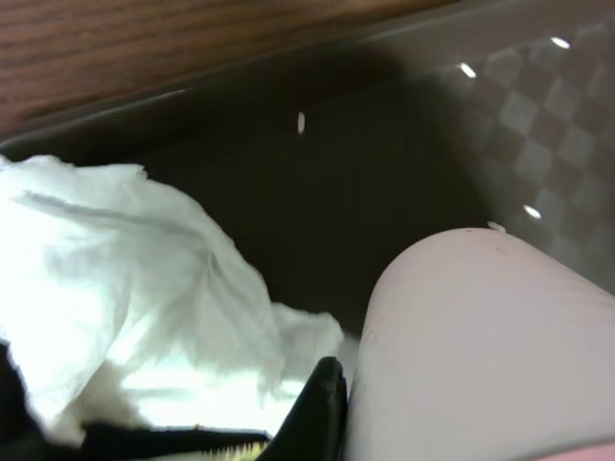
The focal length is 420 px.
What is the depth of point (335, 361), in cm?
8.8
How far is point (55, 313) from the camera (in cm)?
10.1
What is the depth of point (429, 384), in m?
0.062
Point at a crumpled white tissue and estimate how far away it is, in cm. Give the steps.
Location: (108, 301)
Opposite edges: (25, 404), (196, 202)
Size in pixels = √((196 - 25)² + (404 - 202)²) = 265 px
Physical size ≈ 6.5 cm
Depth = focal length · physical size / size in pixels = 420 · 6.5 / 265 = 10.3 cm
